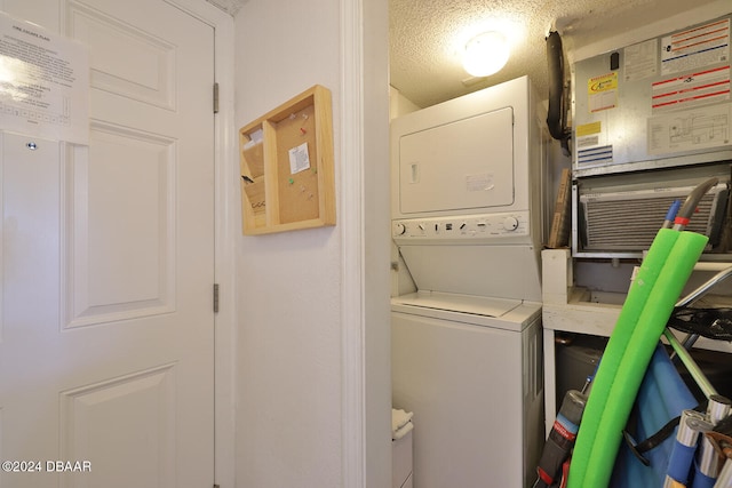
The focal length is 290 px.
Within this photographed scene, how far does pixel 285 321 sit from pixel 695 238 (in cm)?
118

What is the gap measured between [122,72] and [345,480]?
4.85 feet

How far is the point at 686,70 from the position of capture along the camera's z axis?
1314mm

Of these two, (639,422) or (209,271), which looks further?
(209,271)

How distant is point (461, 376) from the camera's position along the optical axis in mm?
1483

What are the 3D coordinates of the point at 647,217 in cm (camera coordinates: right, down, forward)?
(138, -13, 140)

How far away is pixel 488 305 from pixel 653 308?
3.12 feet

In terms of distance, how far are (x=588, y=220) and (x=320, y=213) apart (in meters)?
1.53

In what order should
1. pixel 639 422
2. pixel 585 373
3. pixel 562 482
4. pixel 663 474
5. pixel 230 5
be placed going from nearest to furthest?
pixel 663 474
pixel 639 422
pixel 562 482
pixel 230 5
pixel 585 373

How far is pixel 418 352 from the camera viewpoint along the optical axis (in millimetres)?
1652

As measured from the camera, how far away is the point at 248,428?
1.16 meters

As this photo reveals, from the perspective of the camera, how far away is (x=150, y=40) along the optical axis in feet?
3.37

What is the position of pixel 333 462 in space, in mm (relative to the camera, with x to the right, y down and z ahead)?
(-97, 650, 854)

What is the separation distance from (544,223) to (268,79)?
171 centimetres

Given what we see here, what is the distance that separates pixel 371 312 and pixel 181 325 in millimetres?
775

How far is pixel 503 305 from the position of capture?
1.68 metres

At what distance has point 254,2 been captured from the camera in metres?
1.15

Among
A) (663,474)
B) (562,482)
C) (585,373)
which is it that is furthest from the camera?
(585,373)

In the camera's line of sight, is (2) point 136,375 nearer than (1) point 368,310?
No

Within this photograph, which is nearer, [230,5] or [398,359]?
[230,5]

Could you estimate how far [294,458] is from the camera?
97 cm

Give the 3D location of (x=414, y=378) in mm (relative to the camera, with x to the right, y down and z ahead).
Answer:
(281, 781, 1660)

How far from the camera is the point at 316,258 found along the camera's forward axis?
91 cm
